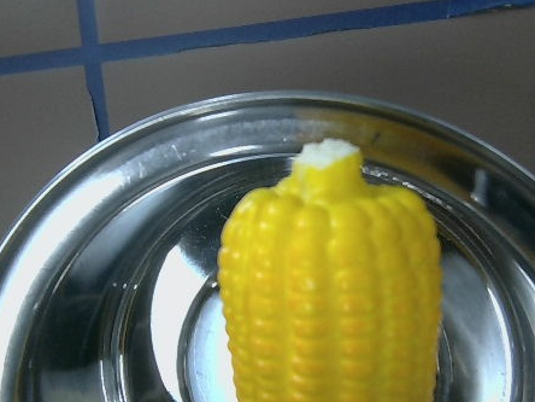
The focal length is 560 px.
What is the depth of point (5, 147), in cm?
32.3
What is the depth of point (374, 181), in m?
0.188
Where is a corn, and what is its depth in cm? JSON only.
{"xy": [329, 271], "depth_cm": 11.6}
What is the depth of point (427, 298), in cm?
12.5
